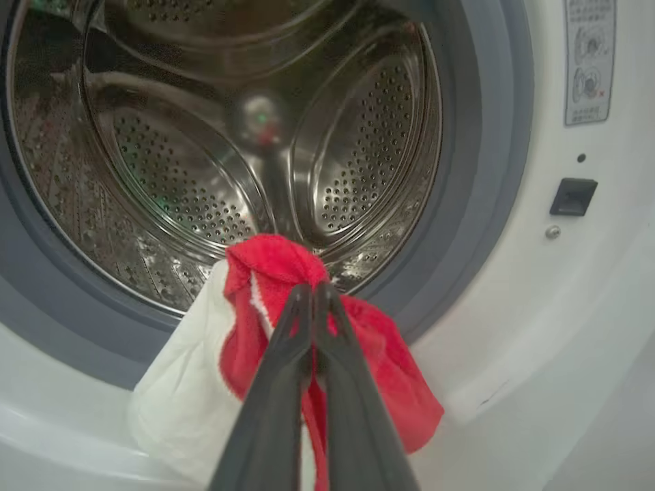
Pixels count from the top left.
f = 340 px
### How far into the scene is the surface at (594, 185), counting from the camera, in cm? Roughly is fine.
It's 19 cm away.

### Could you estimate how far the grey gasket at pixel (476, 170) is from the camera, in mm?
Somewhere near 178 mm.

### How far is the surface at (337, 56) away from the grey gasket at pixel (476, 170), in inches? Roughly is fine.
I get 15 in.

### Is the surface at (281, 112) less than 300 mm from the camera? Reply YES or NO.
NO.

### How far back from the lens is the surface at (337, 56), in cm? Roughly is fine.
Approximately 47 cm.

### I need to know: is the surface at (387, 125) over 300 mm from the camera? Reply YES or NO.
YES.

